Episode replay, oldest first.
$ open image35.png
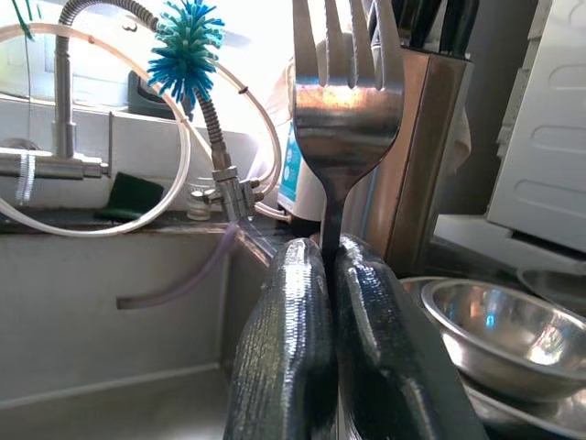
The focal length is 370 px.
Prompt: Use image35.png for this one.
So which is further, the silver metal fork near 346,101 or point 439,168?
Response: From the camera's viewpoint, the farther of the silver metal fork near 346,101 and point 439,168 is point 439,168.

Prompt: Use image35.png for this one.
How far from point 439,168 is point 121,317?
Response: Between point 121,317 and point 439,168, the distance is 17.2 inches.

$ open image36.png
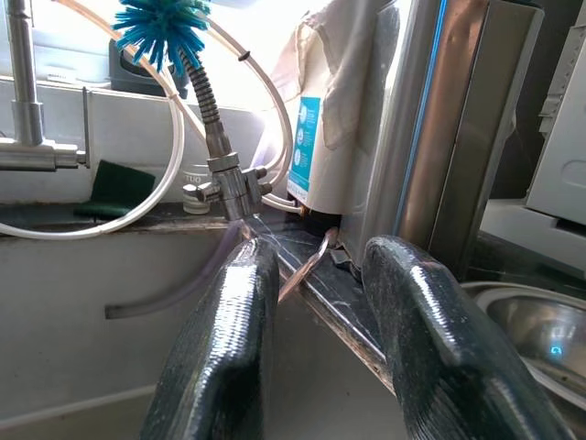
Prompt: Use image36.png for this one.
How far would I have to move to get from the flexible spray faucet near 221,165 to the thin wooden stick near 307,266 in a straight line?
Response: The distance from the flexible spray faucet near 221,165 to the thin wooden stick near 307,266 is 4.8 inches.

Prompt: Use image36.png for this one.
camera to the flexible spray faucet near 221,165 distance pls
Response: The distance from the camera to the flexible spray faucet near 221,165 comes out to 11.1 inches.

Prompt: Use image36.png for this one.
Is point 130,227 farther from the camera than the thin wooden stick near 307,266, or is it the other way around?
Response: As for point 130,227 and the thin wooden stick near 307,266, the farther away is point 130,227.

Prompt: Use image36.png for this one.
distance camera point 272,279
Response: The z-distance from the camera to point 272,279 is 3.2 inches.

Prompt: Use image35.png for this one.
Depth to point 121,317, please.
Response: The distance between the lens and point 121,317 is 18.9 inches.

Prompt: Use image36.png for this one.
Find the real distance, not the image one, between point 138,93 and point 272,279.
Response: Between point 138,93 and point 272,279, the distance is 16.1 inches.

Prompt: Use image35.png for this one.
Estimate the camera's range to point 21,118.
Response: The camera is separated from point 21,118 by 16.7 inches.

